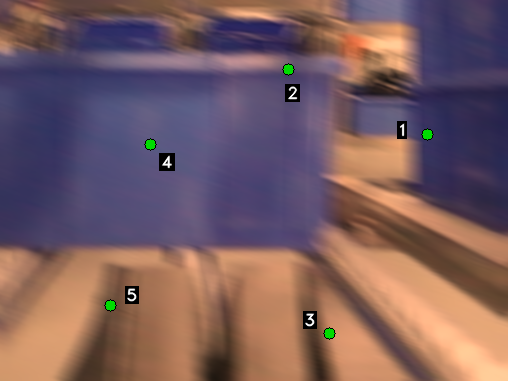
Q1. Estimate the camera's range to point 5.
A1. 4.2 inches

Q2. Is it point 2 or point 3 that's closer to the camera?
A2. point 3

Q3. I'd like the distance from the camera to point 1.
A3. 40.1 inches

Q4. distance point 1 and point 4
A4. 17.3 inches

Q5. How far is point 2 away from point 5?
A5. 24.3 inches

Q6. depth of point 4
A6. 27.9 inches

